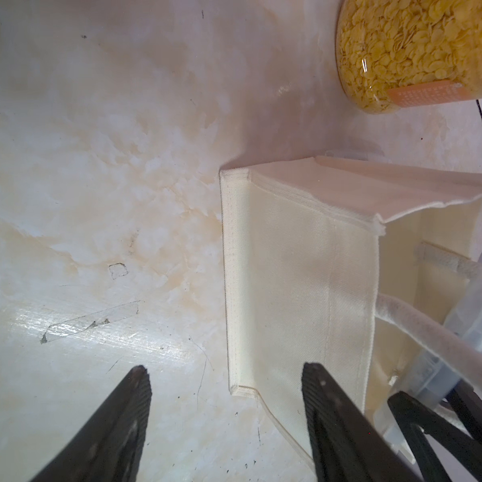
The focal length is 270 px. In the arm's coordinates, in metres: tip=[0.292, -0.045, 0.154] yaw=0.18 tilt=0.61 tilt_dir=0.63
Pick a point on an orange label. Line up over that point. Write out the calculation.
Orange label: at (443, 91)
Going straight down, the gripper lands at: (127, 265)
Offset right in the picture ≈ 0.263 m
Offset up in the picture ≈ 0.130 m
Picture right, in the arm's axes = (cos(yaw), sin(yaw)) = (cos(0.18), sin(0.18)) = (0.984, 0.179)
Picture up, in the arm's axes = (-sin(yaw), cos(yaw)) = (-0.179, 0.984)
Move = offset right × picture right + offset up × picture up = 0.263 × (0.984, 0.179) + 0.130 × (-0.179, 0.984) = (0.236, 0.175) m
Goal = tip + move = (0.292, -0.045) + (0.236, 0.175) = (0.528, 0.130) m
Length of the move = √(0.236² + 0.175²) = 0.294 m
Lined up to begin with (within 0.02 m)? 0.294 ≥ 0.02, so no
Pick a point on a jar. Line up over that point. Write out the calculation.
Jar: at (419, 52)
Going straight down, the gripper lands at: (127, 265)
Offset right in the picture ≈ 0.231 m
Offset up in the picture ≈ 0.157 m
Picture right, in the arm's axes = (cos(yaw), sin(yaw)) = (cos(0.18), sin(0.18)) = (0.984, 0.179)
Picture up, in the arm's axes = (-sin(yaw), cos(yaw)) = (-0.179, 0.984)
Move = offset right × picture right + offset up × picture up = 0.231 × (0.984, 0.179) + 0.157 × (-0.179, 0.984) = (0.199, 0.196) m
Goal = tip + move = (0.292, -0.045) + (0.199, 0.196) = (0.491, 0.151) m
Length of the move = √(0.199² + 0.196²) = 0.279 m
Lined up to begin with (within 0.02 m)? 0.279 ≥ 0.02, so no
